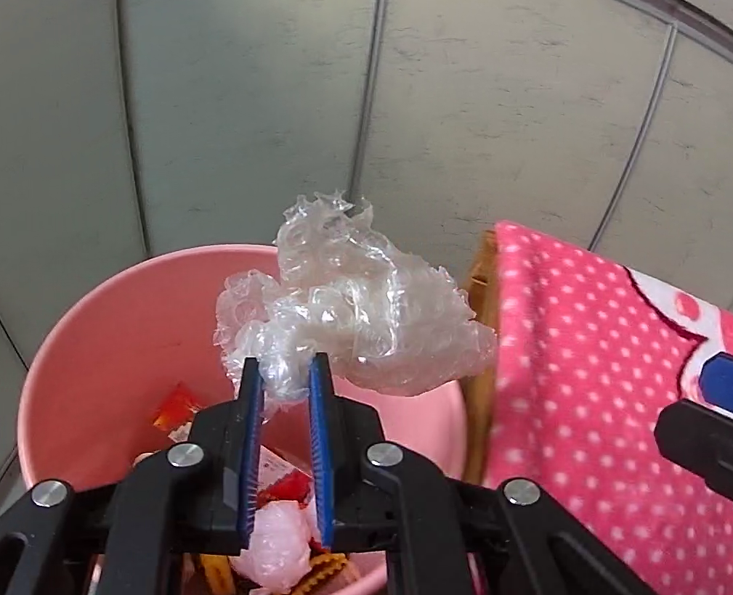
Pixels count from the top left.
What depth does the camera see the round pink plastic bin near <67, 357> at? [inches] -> about 7.9 in
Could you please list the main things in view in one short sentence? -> I can see a black gripper with blue-lined jaws, crumpled bubble wrap, a pink bin with rubbish in it, a pink cloth with white dots, and a grey panelled surface behind them.
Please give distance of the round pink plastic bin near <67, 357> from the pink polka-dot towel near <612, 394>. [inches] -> about 12.3 in
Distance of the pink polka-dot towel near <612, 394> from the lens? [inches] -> about 9.4 in
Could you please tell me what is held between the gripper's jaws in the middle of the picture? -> Crumpled clear bubble wrap
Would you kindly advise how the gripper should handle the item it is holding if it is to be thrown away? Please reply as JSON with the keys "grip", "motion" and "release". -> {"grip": "Keep a light but steady hold, as the item is soft and squashes easily", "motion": "Move it until it is fully over the bin's opening, clear of the rim", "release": "Open the jaws and check that nothing clings to them"}
